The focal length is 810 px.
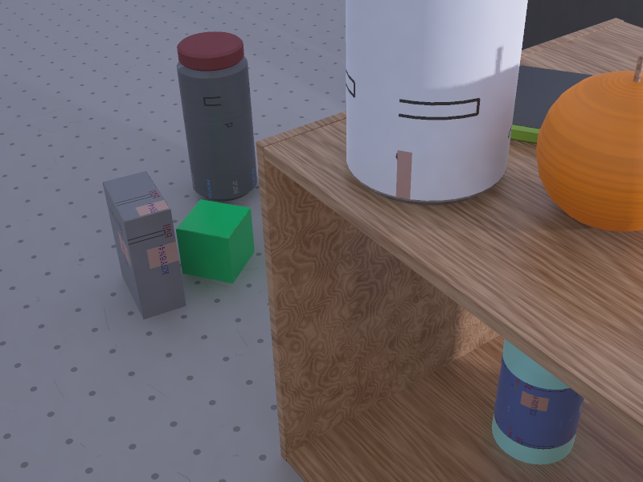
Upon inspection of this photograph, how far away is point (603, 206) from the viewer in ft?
1.01

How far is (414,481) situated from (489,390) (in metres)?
0.10

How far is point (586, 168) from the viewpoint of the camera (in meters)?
0.30

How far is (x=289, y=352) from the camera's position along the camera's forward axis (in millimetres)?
485

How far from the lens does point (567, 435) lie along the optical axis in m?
0.51

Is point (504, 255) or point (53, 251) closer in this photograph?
point (504, 255)

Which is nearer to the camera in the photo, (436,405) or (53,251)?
(436,405)

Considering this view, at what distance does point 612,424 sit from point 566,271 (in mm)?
280

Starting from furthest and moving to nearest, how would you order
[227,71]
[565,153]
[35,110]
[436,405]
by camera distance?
[35,110] → [227,71] → [436,405] → [565,153]

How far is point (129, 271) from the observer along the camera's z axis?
0.65 metres

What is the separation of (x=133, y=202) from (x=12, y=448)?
196 mm

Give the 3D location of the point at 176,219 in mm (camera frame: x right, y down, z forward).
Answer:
(-139, -20, 775)

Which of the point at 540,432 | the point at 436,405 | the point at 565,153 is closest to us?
the point at 565,153

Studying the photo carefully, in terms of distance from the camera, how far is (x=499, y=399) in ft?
1.70

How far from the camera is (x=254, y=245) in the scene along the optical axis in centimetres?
73.7

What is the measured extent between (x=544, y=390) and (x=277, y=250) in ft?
0.60

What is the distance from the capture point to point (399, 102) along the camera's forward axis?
0.32 m

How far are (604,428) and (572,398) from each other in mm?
73

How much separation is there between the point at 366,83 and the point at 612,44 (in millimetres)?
235

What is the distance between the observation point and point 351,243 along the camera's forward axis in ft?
1.55

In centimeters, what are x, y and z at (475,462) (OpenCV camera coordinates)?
(10.0, 14.4, 52.5)

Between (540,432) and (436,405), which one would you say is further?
(436,405)

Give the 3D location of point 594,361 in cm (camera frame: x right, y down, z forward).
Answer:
(9.2, 4.1, 27.3)
